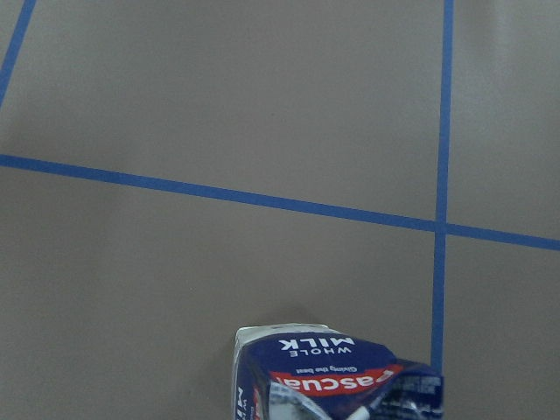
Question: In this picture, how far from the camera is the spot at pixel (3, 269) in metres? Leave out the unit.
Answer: 0.319

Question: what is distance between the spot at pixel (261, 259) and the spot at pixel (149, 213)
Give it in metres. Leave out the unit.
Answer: 0.101

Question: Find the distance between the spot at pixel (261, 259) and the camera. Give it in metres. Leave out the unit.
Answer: 0.341

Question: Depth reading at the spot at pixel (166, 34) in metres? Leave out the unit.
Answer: 0.378

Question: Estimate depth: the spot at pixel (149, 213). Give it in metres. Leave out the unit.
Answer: 0.340

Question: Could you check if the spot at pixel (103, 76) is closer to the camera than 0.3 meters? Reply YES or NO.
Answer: NO

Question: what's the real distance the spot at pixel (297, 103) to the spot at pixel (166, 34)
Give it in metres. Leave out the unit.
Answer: 0.138

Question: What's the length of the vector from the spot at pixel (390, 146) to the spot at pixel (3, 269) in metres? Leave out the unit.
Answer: 0.341

